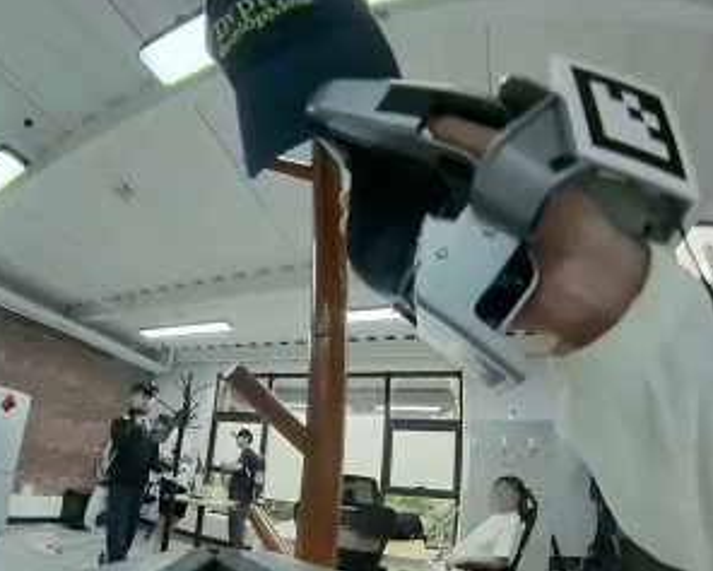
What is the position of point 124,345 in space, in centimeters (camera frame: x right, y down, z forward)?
(-284.6, 66.4, 383.7)

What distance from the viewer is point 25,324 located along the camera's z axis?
9.178 ft

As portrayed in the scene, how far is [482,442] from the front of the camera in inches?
138.38

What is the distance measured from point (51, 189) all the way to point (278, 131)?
264.7cm

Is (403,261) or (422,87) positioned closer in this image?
(422,87)

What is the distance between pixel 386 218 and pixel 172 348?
195.77 inches

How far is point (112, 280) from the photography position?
3.056m

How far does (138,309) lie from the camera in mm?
3246

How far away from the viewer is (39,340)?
9.632ft

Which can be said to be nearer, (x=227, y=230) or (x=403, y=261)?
(x=403, y=261)

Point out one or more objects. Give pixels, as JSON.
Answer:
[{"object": "cap", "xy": [283, 30]}]

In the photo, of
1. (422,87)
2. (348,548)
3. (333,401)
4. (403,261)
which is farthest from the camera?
(348,548)

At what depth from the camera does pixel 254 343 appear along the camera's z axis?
174.85 inches

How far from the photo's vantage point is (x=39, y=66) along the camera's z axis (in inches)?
49.57

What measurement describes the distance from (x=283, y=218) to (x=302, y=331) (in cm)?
187.3

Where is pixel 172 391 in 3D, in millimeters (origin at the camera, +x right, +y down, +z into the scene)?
(-2390, 1374, 4230)

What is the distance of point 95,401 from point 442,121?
490.8 cm

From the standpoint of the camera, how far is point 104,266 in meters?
2.814
